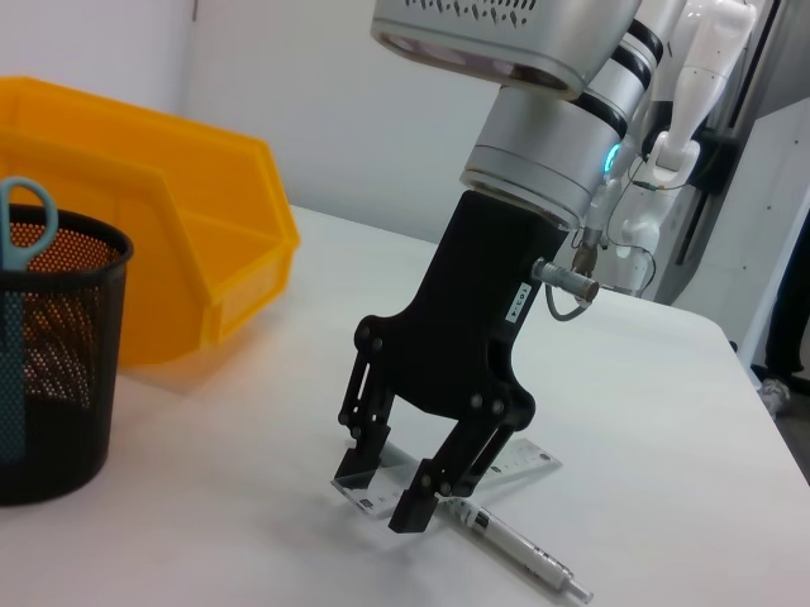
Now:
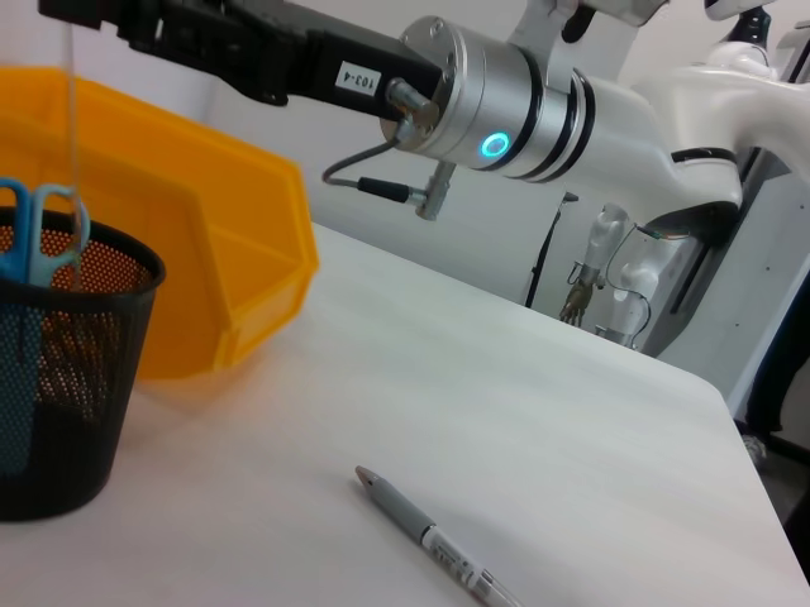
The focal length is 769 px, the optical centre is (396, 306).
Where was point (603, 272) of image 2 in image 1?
[605, 232]
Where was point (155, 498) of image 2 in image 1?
[152, 474]
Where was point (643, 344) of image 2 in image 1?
[652, 298]
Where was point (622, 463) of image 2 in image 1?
[620, 402]
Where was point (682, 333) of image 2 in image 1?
[690, 282]
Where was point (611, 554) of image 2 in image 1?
[612, 487]
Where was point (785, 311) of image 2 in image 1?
[791, 249]
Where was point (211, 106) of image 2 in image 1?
[187, 103]
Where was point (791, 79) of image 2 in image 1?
[772, 14]
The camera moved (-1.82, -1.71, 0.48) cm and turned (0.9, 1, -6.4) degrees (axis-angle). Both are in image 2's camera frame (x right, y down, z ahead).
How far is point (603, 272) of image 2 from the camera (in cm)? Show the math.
Match in image 1: (605, 232)
Lens distortion: small
Without the rotation = (605, 232) rotated by (-0.9, -1, 6.4) degrees = (597, 267)
Disparity in x = 597 − 603 = -6 px, too small to triangulate
Depth ≈ 234.0 cm
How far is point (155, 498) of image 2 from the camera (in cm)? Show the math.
Match in image 1: (152, 474)
Lens distortion: small
Without the rotation = (152, 474) rotated by (-0.9, -1, 6.4) degrees = (118, 458)
Disparity in y = 458 − 498 = -40 px
Pixels from centre = 458 − 306 = 152 px
Depth = (focal length × move down − pixels from centre × move ahead) / disparity = (769 × (-1.71) − 152 × 0.48) / (-40) = (-1314.99 − 72.96) / (-40) = -1387.95 / (-40) = 34.7 cm
